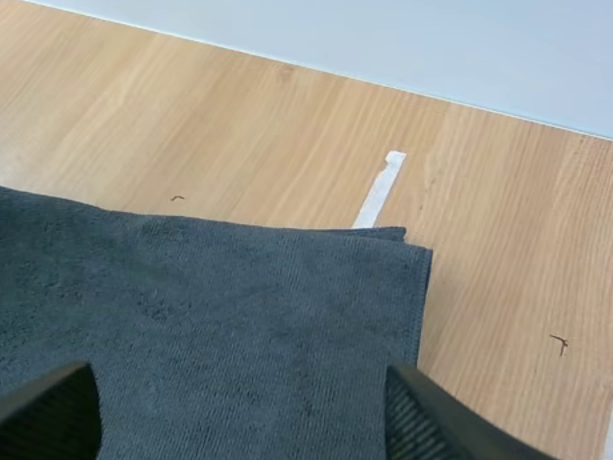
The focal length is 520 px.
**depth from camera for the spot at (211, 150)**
Approx. 38.1 cm.

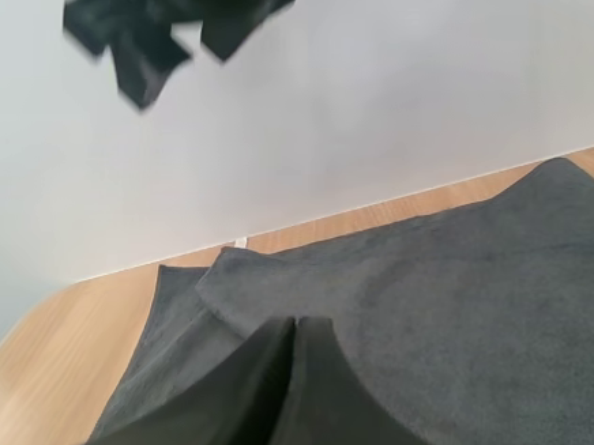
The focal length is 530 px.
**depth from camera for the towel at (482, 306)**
Approx. 32.3 cm.

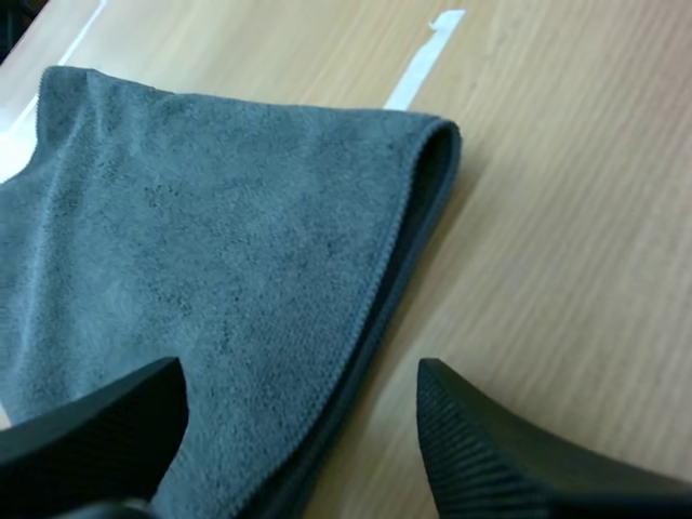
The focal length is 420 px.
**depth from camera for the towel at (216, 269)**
Approx. 16.3 cm.

